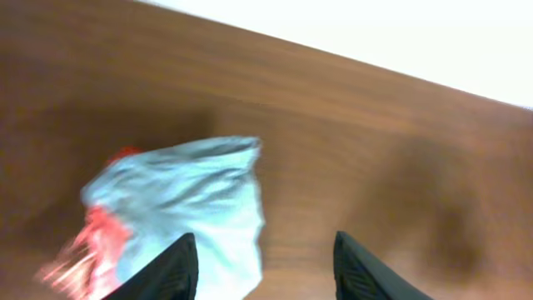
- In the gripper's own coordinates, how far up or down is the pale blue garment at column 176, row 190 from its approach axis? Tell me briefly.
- Shift 10 cm down.
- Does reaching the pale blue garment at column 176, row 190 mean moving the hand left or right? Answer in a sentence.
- Compared with the jaws, the pale blue garment at column 176, row 190 is off to the left.
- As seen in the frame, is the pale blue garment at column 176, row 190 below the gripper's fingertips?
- No.
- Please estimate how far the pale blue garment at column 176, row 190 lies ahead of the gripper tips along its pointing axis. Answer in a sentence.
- The axial distance from the jaws to the pale blue garment at column 176, row 190 is 18 cm.
